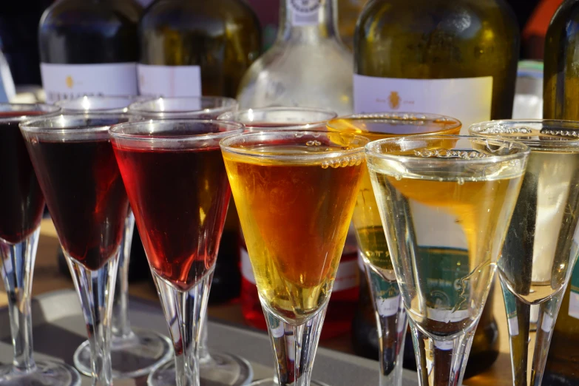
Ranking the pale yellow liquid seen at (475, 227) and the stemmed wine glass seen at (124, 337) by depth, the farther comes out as the stemmed wine glass.
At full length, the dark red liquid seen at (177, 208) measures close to six centimetres.
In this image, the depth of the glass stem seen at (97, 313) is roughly forty-five centimetres.
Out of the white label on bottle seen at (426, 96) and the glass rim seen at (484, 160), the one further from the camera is the white label on bottle.
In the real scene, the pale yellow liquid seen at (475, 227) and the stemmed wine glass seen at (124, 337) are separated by twenty-six centimetres, point to point.
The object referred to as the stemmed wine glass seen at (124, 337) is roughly fifteen centimetres long.
